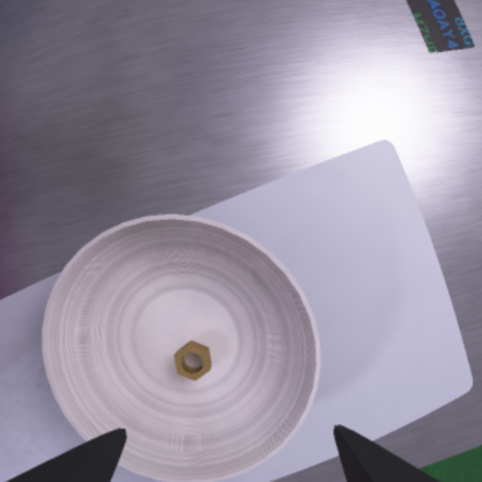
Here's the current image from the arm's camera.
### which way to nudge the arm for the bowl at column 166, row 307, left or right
Left.

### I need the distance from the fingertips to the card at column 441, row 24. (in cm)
36.7 centimetres.

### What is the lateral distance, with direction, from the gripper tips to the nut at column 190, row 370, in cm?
3.8 centimetres left.

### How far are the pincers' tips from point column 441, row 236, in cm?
24.9 centimetres.

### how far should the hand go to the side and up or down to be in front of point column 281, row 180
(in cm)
3.2 centimetres right and 11.7 centimetres up.

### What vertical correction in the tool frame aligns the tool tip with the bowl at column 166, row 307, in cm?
2.0 centimetres up.

